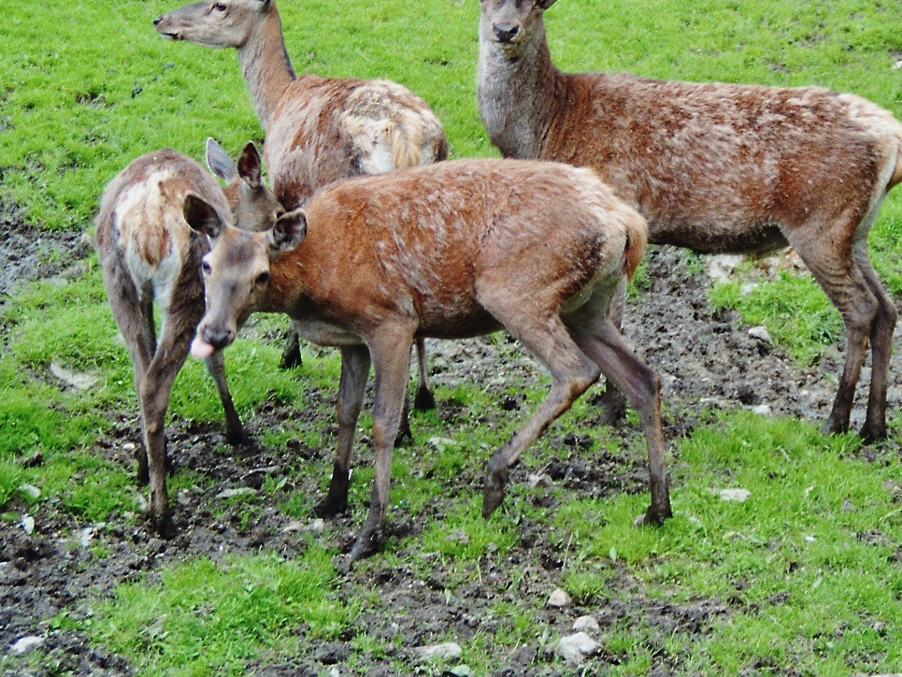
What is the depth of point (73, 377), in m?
6.754
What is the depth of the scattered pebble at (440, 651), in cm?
475.4
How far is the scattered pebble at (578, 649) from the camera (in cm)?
482.4
